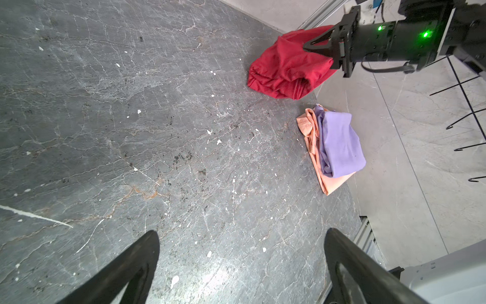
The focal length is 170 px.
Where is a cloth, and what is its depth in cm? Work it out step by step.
Pixel: (289, 71)
Edge pixels: (249, 72), (332, 59)
Size in pixels = √((332 − 249)² + (72 − 59)²) = 84 px
Real size ≈ 18.1 cm
Depth = focal length × real size / size in pixels = 170 × 18.1 / 84 = 36.6 cm
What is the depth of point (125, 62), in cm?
25.1
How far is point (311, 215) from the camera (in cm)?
43.1
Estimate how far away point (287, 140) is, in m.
0.457
